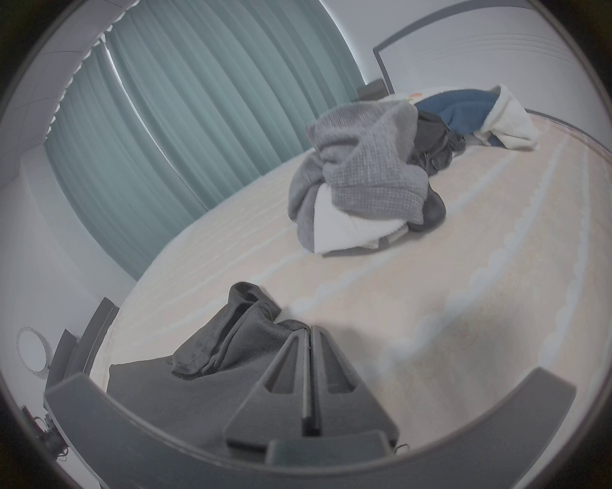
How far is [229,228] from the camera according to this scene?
47.1 cm

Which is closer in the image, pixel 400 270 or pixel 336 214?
pixel 400 270

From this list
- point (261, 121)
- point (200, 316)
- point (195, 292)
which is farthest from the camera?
point (261, 121)

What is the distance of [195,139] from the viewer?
1028 mm

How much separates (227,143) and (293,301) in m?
1.400

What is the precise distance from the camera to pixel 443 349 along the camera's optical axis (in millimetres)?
75

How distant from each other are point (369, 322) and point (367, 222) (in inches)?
3.35

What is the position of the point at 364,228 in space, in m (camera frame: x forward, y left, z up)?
(0.145, -0.054, 0.015)

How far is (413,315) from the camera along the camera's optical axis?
101 mm

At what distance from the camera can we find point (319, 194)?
197 millimetres

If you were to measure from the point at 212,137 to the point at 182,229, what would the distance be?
95.5 centimetres

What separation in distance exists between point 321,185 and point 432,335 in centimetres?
20.1

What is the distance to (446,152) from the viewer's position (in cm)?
19.7

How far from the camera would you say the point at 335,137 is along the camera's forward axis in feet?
0.544

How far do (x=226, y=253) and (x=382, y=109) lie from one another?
0.370 meters

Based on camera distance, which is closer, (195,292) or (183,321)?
(183,321)

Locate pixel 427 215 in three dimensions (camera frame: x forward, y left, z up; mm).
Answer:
(132, -113, 27)

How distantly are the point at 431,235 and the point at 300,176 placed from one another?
19.8cm

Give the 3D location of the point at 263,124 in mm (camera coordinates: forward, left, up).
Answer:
(1080, 322, 919)

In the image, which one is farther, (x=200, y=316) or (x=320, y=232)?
(x=200, y=316)

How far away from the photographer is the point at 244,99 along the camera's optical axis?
945 mm

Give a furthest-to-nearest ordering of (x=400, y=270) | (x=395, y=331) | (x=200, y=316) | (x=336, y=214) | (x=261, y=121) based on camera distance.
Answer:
(x=261, y=121), (x=200, y=316), (x=336, y=214), (x=400, y=270), (x=395, y=331)

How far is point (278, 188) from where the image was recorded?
0.543 meters
